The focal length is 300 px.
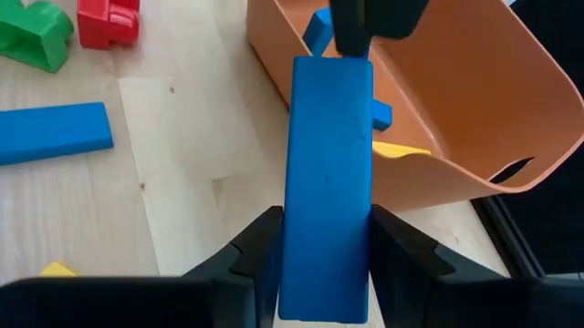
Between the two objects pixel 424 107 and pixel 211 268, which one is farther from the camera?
pixel 424 107

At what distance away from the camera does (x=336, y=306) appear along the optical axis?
0.303 ft

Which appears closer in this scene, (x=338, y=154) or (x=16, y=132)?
(x=338, y=154)

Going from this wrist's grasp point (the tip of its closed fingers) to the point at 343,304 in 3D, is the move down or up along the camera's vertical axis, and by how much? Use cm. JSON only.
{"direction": "down", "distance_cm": 2.5}

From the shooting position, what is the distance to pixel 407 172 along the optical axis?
6.79 inches

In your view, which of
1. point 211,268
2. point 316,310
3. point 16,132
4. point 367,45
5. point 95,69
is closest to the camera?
point 211,268

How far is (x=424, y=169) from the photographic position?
160mm

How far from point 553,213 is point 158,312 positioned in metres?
0.41

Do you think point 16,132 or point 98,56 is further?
point 98,56

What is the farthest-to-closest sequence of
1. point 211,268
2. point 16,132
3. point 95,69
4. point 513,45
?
point 513,45 → point 95,69 → point 16,132 → point 211,268

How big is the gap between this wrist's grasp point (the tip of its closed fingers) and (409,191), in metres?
0.10

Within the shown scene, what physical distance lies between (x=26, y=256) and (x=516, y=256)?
384 mm

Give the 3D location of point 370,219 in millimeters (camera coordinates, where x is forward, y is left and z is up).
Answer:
(94, -24, -17)

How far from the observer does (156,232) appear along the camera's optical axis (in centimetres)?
19.2

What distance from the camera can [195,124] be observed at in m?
0.23

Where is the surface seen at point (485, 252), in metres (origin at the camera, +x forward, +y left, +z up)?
(0.288, -0.189, -0.086)

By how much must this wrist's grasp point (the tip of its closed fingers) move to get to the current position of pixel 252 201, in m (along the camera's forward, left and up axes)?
(0.116, 0.042, -0.009)

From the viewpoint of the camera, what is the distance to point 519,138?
249 mm

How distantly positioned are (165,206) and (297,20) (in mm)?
244

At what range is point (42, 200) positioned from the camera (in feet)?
0.58

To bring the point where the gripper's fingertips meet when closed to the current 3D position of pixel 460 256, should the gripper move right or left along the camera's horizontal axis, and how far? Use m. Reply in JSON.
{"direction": "right", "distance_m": 0.028}

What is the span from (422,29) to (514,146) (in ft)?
0.49

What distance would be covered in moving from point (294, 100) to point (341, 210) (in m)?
0.04

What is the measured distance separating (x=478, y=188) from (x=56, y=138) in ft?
0.81

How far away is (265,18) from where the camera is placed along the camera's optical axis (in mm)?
234

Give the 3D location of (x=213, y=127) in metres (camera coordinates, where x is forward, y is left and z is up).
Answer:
(0.239, 0.065, 0.031)

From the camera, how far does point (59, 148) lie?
0.598 ft
